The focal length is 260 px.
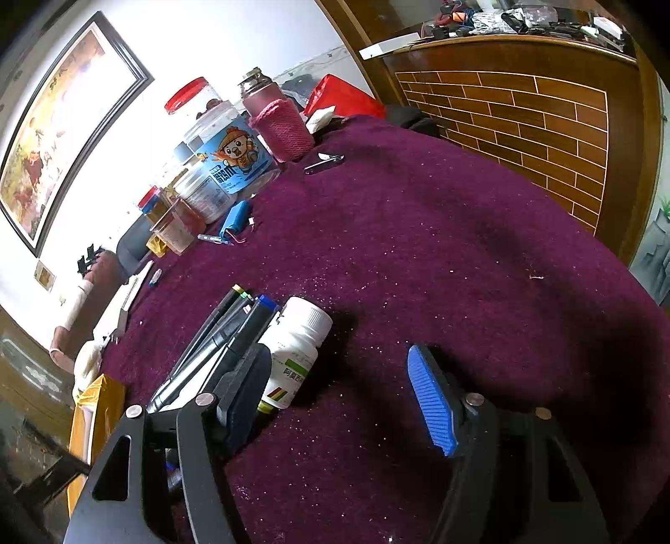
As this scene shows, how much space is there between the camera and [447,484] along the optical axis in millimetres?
76

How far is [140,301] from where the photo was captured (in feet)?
1.40

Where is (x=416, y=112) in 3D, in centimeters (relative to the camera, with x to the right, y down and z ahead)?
(34.1, -73.3, 88.5)

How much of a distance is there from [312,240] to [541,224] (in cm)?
18.5

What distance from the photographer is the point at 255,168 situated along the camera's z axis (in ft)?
1.19

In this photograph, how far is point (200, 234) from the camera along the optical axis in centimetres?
38.6

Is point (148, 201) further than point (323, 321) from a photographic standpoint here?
Yes

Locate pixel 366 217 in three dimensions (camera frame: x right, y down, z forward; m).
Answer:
(0.025, -0.056, 0.211)

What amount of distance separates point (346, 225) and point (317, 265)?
4.6cm

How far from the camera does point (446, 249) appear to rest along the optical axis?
0.15 meters

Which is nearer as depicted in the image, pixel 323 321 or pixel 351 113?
pixel 323 321

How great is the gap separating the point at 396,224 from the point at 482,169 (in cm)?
8.9

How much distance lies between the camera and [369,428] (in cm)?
11.0

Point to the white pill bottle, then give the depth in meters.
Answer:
(295, 349), 0.131 meters

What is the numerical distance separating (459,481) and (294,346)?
104 mm

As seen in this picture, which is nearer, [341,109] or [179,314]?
[179,314]

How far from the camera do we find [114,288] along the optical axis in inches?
51.41

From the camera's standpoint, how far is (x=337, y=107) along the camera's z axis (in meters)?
0.83
